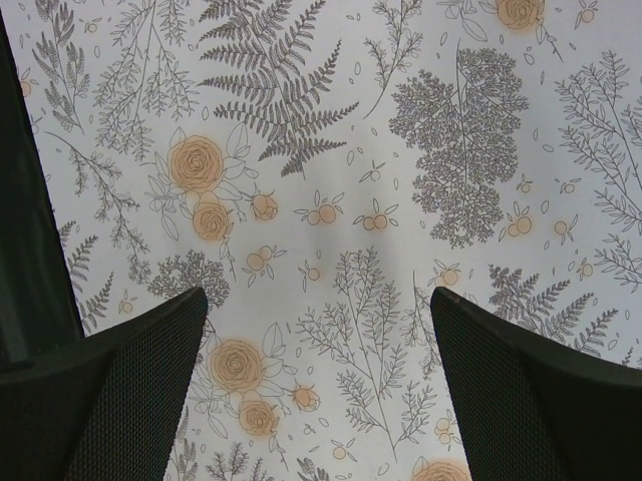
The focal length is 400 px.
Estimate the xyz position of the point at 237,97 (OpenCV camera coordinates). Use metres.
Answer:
(-0.058, -0.102, 0.271)

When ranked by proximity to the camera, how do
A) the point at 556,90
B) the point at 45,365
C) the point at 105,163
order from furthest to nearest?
the point at 105,163 > the point at 556,90 > the point at 45,365

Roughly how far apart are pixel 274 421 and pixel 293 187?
169 millimetres

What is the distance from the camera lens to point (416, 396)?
0.276 meters

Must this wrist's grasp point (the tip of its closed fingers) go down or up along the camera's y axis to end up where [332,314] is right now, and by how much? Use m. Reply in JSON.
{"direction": "down", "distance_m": 0.029}

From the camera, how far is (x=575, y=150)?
257 mm

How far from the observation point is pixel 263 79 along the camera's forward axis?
269 mm

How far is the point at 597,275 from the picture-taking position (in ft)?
0.858

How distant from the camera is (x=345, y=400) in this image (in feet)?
0.920

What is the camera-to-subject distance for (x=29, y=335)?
0.967ft

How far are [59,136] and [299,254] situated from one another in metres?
0.194

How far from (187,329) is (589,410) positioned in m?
0.108

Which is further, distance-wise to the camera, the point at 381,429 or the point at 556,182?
the point at 381,429

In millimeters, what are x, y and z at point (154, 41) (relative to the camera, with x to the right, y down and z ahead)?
(-116, -142, 272)

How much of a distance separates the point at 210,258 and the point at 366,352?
129 mm

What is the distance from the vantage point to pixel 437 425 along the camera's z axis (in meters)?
0.277

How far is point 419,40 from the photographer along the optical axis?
259 mm

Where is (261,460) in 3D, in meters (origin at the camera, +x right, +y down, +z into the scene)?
(-0.044, 0.159, 0.289)

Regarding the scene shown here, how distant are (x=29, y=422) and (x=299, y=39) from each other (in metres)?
0.266

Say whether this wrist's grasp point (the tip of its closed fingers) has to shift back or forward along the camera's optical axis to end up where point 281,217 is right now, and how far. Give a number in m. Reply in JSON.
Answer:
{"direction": "forward", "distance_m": 0.125}

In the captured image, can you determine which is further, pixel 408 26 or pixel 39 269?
pixel 39 269

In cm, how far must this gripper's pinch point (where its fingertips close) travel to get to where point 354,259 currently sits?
12.6

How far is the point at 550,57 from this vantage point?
25.4 cm

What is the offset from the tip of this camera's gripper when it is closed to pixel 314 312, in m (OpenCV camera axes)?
(-0.003, 0.028, 0.128)

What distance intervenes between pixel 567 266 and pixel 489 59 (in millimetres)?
147

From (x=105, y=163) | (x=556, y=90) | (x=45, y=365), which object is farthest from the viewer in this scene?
(x=105, y=163)
